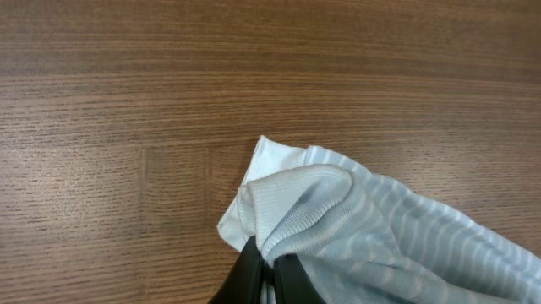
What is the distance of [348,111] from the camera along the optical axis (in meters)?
0.190

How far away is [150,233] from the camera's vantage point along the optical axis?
0.153m

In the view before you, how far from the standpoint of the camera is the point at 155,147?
160 mm

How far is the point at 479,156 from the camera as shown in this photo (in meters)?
0.207

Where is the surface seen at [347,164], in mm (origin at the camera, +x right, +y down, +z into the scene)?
(49, 7, 173)

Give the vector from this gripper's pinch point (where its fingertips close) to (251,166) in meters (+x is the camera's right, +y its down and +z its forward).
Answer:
(-0.011, -0.025, 0.071)

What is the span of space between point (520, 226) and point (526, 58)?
0.467 ft

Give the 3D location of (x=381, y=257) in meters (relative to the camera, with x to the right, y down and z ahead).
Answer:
(0.068, 0.064, 0.167)

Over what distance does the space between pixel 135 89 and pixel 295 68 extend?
10.2cm

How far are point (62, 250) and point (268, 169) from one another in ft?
0.388

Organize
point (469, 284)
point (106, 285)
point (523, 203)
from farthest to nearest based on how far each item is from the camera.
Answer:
point (523, 203)
point (469, 284)
point (106, 285)

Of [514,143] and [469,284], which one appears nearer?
[469,284]

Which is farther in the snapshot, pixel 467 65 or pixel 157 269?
pixel 467 65

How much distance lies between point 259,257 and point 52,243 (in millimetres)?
130

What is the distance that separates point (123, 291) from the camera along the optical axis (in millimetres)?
146

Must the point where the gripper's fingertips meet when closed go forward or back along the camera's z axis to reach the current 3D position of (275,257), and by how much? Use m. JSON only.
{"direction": "back", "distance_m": 0.019}

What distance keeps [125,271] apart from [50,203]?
0.178ft

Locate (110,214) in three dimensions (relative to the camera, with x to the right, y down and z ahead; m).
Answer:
(-0.089, 0.034, 0.150)

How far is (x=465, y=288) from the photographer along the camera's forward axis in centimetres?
18.5

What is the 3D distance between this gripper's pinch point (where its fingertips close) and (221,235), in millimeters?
72

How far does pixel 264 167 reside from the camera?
0.167 meters

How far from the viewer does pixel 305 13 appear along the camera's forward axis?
194mm

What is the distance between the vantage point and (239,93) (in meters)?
0.176

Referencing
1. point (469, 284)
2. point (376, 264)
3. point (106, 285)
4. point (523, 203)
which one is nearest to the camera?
point (106, 285)

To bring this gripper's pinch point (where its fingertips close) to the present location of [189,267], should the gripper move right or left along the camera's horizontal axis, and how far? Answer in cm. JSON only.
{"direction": "left", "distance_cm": 4.5}

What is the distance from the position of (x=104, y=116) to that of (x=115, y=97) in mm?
13

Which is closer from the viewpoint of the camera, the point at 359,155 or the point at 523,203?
the point at 359,155
